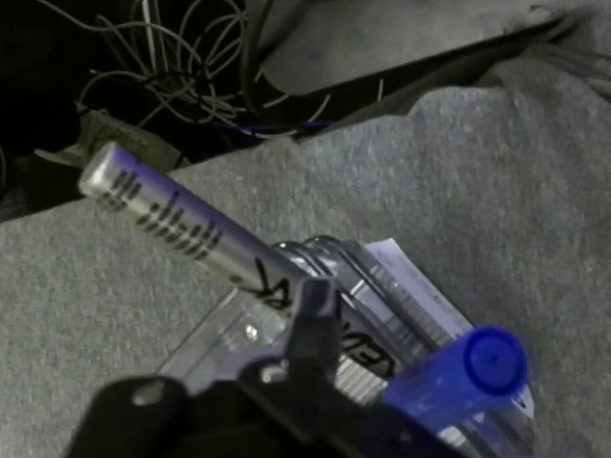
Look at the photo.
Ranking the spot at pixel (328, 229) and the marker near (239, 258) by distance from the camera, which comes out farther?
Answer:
The spot at pixel (328, 229)
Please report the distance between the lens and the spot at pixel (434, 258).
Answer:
28.1cm
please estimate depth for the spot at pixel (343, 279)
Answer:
21.2cm
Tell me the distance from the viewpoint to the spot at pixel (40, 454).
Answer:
39.6cm
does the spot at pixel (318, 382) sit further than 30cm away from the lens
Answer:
No
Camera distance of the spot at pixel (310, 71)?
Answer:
31.1cm
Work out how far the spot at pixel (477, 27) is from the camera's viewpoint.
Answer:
27.5cm
